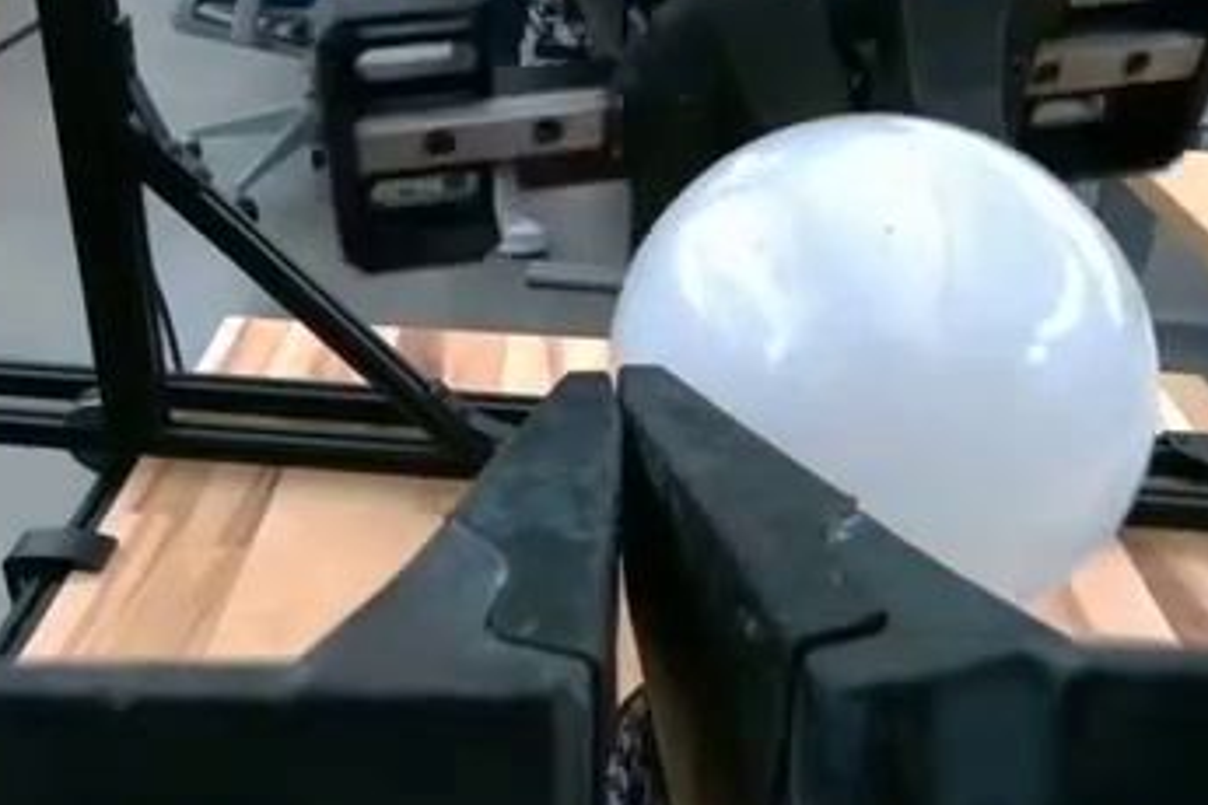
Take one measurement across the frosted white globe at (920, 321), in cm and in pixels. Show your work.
Physical size ≈ 6.6 cm
Edges: (698, 182), (1146, 462)
Apparent size = √((1146 − 698)² + (462 − 182)²) = 528 px
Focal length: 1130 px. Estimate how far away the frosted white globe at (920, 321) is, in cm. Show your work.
Depth = focal length × physical size ÷ apparent size = 1130 × 6.6 ÷ 528 = 14.1 cm
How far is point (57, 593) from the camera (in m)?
0.626
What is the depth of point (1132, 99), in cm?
22.7
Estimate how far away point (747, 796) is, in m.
0.072
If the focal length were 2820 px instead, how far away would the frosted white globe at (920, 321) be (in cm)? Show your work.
Depth = focal length × physical size ÷ apparent size = 2820 × 6.6 ÷ 528 = 35.2 cm
